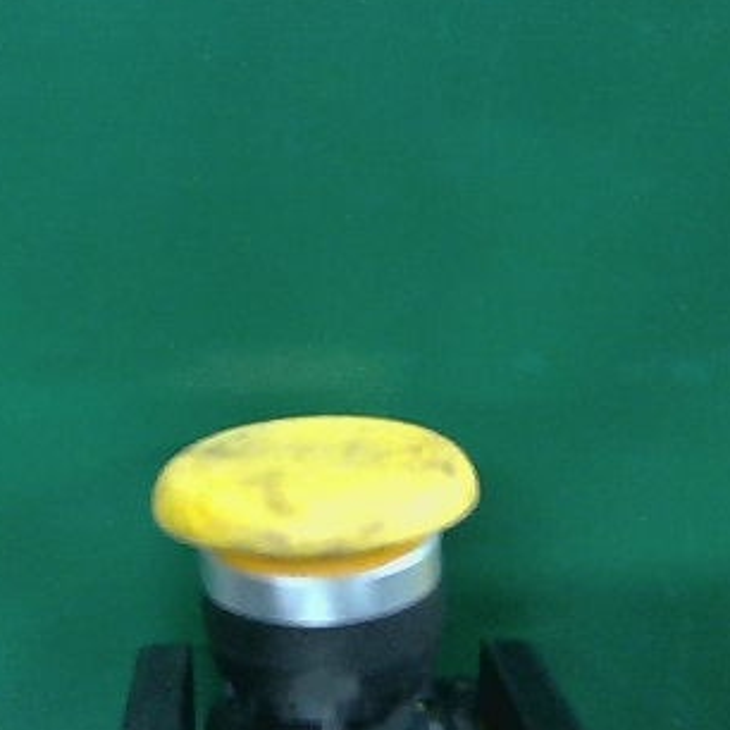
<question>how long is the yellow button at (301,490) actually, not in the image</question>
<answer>0.041 metres</answer>
